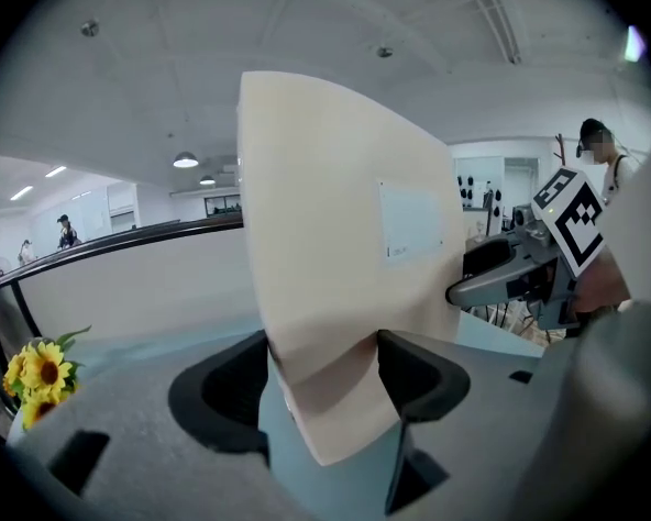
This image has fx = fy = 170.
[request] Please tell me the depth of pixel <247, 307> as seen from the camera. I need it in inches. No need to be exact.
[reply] Around 17 in.
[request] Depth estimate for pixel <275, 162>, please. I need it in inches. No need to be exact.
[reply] About 2 in.
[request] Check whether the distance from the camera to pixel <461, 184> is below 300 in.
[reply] Yes.
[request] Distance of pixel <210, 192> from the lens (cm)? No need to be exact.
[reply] It's about 564 cm away.
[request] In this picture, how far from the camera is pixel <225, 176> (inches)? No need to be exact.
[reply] Depth: 203 in.
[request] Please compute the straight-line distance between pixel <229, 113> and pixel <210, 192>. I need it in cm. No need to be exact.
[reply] I get 393 cm.
